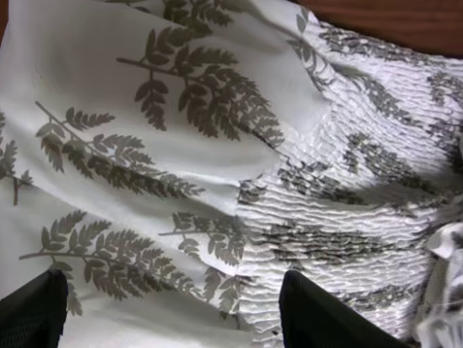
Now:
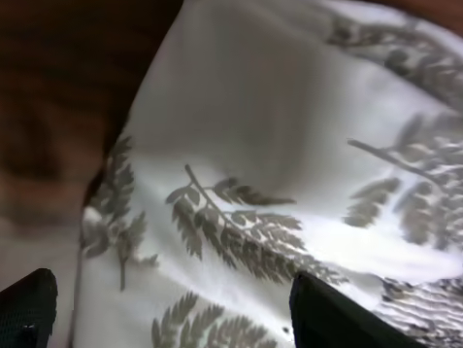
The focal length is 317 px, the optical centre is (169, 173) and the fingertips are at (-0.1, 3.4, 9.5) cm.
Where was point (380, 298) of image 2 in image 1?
[237, 202]
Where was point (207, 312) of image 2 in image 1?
[93, 225]
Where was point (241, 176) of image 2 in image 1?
[77, 105]
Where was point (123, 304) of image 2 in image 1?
[16, 214]
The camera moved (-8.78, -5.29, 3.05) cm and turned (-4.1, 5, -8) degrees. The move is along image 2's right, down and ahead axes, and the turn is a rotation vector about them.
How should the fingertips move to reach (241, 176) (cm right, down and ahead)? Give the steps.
Same point in image 1: (77, 105)
Lens distortion: small
Corrected for the turn = (77, 105) rotated by (4.1, -5, 8) degrees = (57, 64)
Parallax in x = 57 - 241 = -184 px
Pixels from centre = 57 - 169 = -112 px
Depth = (focal length * move right - pixels from centre * move ahead) / parallax = (317 * (-8.78) - (-112) * 3.05) / (-184) = (-2783.26 - (-341.6)) / (-184) = -2441.66 / (-184) = 13.3 cm
Right of the camera = (x - centre x) * depth / focal length = (241 - 169) * 13.3 / 317 = 3.0 cm
Down from the camera = (y - centre y) * depth / focal length = (176 - 173) * 13.3 / 317 = 0.1 cm
Offset = (right, down, depth) - fingertips = (3.0, 0.1, 13.3) - (-0.1, 3.4, 9.5) = (3.1, -3.3, 3.8) cm
Between the fingers? no
